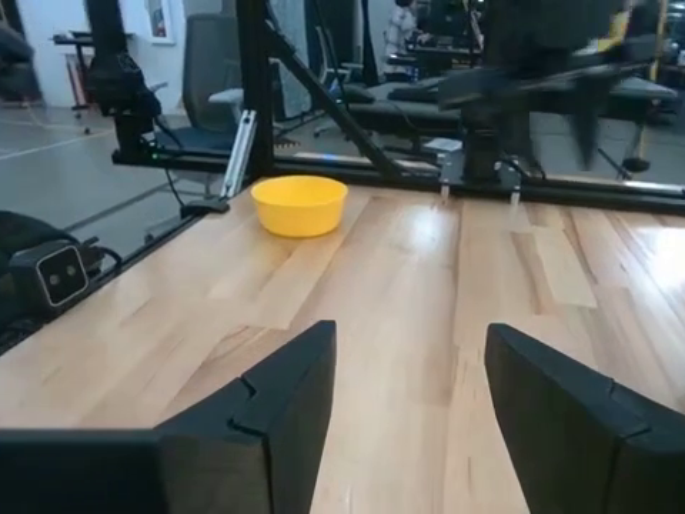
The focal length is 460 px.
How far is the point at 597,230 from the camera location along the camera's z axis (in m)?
0.61

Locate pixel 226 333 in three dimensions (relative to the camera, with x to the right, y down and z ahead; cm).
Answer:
(-9.8, 6.5, 40.1)

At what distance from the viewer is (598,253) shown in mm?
545

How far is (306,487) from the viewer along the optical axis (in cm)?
8.1

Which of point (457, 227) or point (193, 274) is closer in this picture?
point (193, 274)

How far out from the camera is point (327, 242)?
56.8cm

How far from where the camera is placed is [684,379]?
0.34m

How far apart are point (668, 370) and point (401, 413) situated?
225mm

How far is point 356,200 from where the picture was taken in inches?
27.71

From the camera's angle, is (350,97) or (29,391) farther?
(350,97)

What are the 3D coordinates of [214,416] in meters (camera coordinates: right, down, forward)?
(-0.017, 0.021, 0.064)

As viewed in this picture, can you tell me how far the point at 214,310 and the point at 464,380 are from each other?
9.10 inches

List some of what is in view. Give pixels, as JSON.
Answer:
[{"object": "yellow bowl", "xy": [298, 203]}]

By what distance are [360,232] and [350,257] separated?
74 mm

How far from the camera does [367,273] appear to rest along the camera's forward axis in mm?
496

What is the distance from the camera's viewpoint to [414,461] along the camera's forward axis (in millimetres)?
279

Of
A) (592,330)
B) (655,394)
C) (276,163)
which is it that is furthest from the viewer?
(276,163)

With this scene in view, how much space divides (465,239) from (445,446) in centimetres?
33.8
